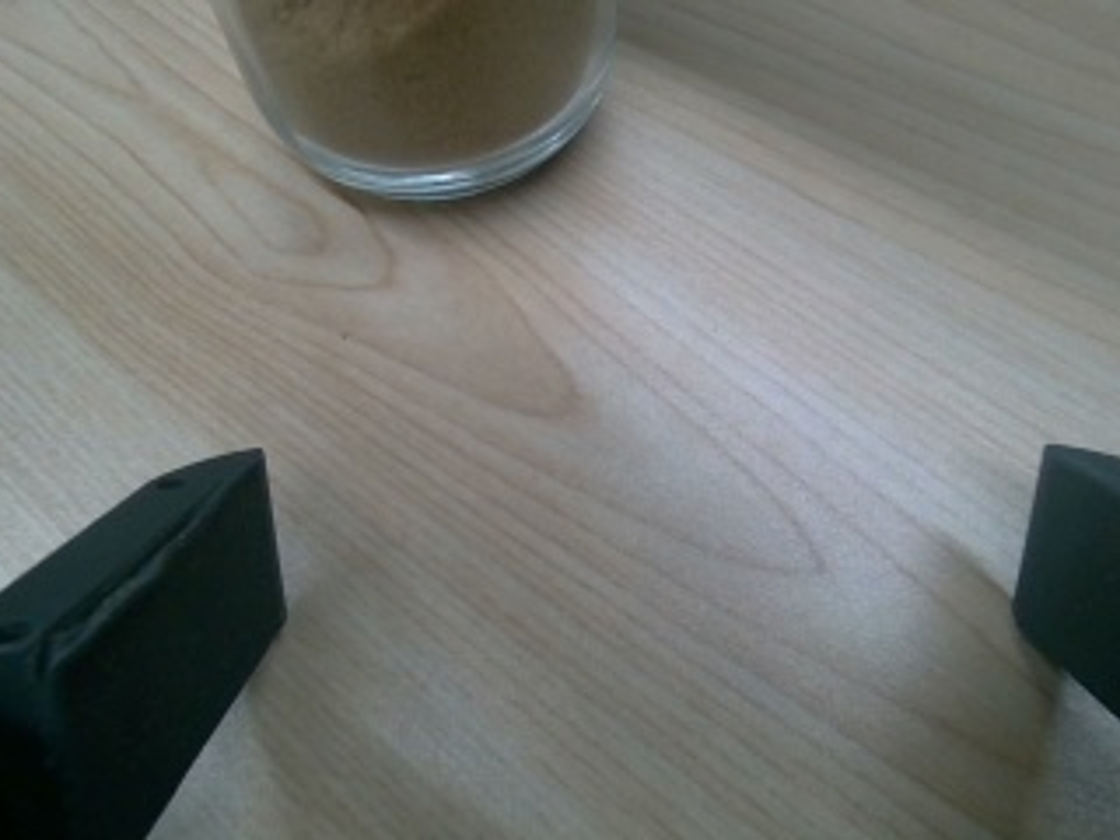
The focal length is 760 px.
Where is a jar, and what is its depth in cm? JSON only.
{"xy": [421, 96], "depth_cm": 12.9}
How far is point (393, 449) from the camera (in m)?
0.130
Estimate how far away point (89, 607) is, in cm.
6.0
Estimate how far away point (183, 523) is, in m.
0.073
